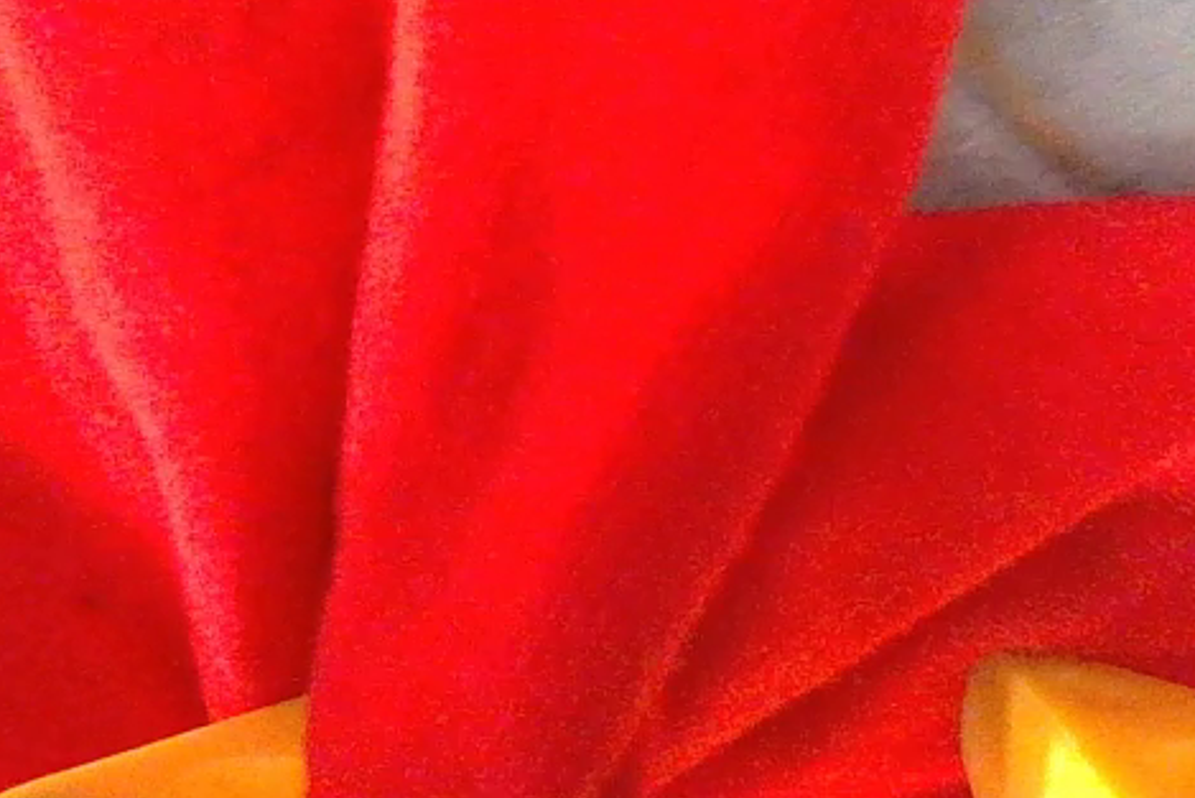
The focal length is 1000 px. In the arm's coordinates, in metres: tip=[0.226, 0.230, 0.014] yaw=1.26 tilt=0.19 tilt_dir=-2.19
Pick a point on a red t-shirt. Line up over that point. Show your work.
Red t-shirt: pixel (671, 217)
Where the gripper would land: (733, 696)
Gap right in the image ≈ -0.003 m
Gap up in the image ≈ 0.048 m
Image right, in the arm's axes = (cos(yaw), sin(yaw)) = (cos(1.26), sin(1.26)) = (0.306, 0.952)
Image up, in the arm's axes = (-sin(yaw), cos(yaw)) = (-0.952, 0.306)
Move = gap right × image right + gap up × image up = -0.003 × (0.306, 0.952) + 0.048 × (-0.952, 0.306) = (-0.047, 0.012) m
Target = tip + move = (0.226, 0.230) + (-0.047, 0.012) = (0.179, 0.242) m
Length of the move = √((-0.047)² + 0.012²) = 0.049 m
Lined up already (within 0.02 m)? 0.049 ≥ 0.02, so no
